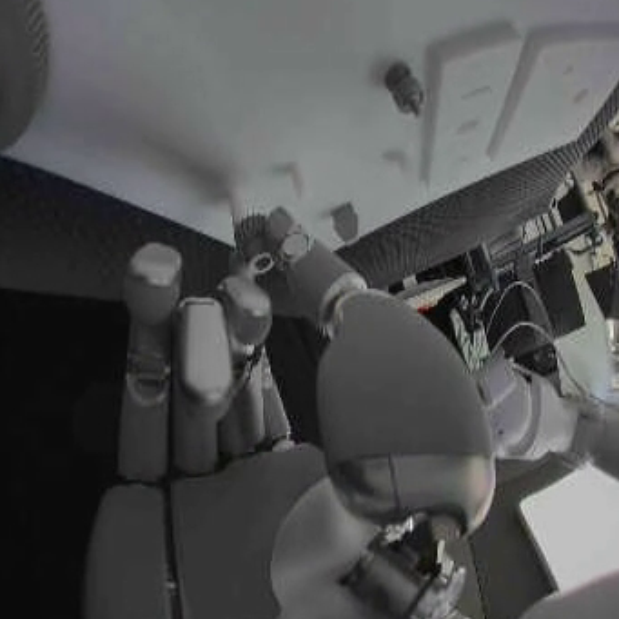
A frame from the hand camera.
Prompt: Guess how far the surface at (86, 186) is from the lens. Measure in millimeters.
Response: 82mm

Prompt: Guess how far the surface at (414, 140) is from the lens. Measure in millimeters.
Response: 138mm

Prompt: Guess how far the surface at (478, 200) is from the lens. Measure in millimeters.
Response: 270mm

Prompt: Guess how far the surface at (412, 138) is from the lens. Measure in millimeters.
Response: 137mm

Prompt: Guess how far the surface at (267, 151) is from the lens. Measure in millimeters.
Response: 116mm

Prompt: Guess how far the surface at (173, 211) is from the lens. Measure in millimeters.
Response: 129mm

